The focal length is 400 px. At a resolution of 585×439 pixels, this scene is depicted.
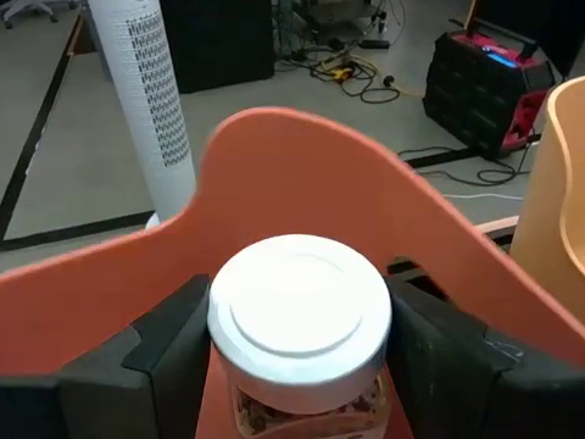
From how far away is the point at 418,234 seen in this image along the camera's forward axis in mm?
151

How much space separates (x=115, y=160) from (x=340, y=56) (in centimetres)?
165.7

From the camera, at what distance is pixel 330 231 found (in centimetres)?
17.5

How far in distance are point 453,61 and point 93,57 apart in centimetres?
252.9

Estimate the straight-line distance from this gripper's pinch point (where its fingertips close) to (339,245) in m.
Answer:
0.019

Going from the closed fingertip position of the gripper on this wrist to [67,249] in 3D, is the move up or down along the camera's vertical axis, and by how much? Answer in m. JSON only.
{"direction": "down", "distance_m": 0.093}

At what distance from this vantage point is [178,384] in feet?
0.235

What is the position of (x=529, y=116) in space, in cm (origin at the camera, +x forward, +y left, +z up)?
(163.6, -93.3, 40.8)

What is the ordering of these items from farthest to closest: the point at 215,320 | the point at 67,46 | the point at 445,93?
1. the point at 67,46
2. the point at 445,93
3. the point at 215,320

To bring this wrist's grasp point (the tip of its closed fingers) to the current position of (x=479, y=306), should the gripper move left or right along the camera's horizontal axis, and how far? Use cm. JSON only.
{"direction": "right", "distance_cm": 6.0}

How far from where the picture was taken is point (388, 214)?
0.159 metres

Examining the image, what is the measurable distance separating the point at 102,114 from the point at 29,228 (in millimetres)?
961

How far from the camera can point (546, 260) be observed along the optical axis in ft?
0.578

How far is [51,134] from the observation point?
6.788 ft

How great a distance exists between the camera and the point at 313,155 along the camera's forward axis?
0.536 ft

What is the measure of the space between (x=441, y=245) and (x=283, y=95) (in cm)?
229.3

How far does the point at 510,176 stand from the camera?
1695 mm

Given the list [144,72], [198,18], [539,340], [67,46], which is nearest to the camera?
[539,340]

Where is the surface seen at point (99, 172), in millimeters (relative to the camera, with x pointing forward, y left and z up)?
(1787, 911, 221)

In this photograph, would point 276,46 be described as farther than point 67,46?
No

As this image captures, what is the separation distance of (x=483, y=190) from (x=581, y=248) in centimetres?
150.0

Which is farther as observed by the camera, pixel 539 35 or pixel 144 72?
pixel 539 35

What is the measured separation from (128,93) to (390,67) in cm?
191.5

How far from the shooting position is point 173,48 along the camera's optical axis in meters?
2.159

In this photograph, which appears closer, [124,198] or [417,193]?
[417,193]

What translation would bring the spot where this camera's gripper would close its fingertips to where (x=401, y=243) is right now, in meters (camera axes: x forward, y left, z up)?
(0.048, -0.041, 0.011)

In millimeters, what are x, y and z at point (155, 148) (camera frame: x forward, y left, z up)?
(1171, 418, 217)
